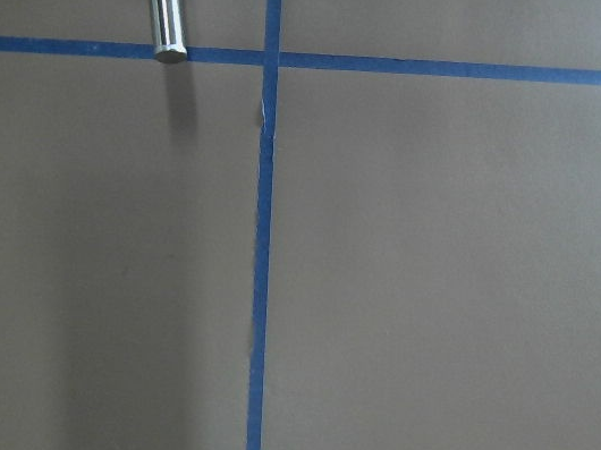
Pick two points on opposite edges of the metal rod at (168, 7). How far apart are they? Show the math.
True size ≈ 1.6 cm
Opposite edges: (151, 9), (180, 6)
Apparent size = √((180 - 151)² + (9 - 6)²) = 29 px
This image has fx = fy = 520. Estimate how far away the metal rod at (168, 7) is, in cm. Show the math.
Distance = focal length × true size / apparent size = 520 × 1.6 / 29 = 28.7 cm
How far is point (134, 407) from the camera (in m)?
0.359
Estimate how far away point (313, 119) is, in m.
0.361
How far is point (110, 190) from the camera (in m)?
0.355
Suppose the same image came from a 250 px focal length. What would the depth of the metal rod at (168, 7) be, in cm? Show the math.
Distance = focal length × true size / apparent size = 250 × 1.6 / 29 = 13.8 cm
